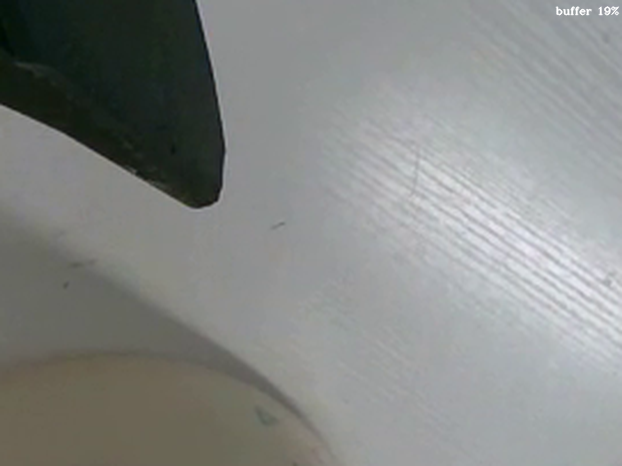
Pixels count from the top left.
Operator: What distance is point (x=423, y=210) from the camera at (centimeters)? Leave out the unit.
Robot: 39.1
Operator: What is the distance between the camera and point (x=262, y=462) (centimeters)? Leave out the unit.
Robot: 30.8
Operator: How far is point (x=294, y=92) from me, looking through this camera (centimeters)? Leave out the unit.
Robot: 37.7
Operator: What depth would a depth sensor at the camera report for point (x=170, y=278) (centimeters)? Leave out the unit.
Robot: 39.0
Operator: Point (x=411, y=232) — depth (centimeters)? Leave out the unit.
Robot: 39.3
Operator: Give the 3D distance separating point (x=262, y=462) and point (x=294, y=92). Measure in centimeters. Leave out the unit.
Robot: 15.1
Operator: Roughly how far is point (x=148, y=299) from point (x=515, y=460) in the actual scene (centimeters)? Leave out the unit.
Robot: 18.8
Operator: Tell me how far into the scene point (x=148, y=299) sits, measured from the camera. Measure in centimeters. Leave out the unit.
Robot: 39.2
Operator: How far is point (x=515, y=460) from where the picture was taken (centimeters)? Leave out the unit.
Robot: 42.3
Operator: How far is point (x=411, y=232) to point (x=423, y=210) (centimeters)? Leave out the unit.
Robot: 1.1
